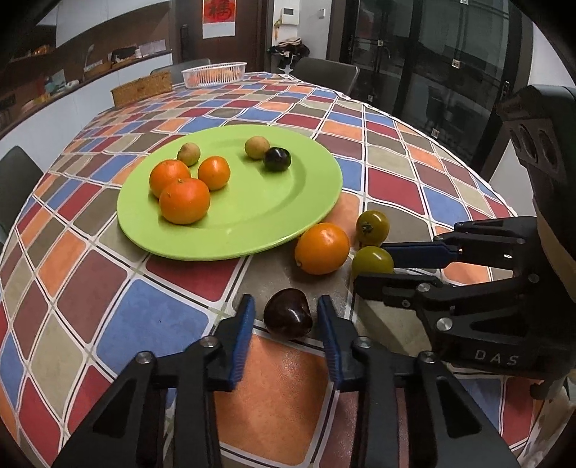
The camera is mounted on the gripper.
Operator: If the glossy dark purple round fruit at column 287, row 311 were picked up and set down right beside the small dark fruit at column 277, row 158, would it have moved mostly away from the camera or toward the camera?
Robot: away from the camera
Operator: If the camera pans steadily, which direction, right or left, makes the wicker box at column 143, row 88 drop out of view soonest?
Robot: right
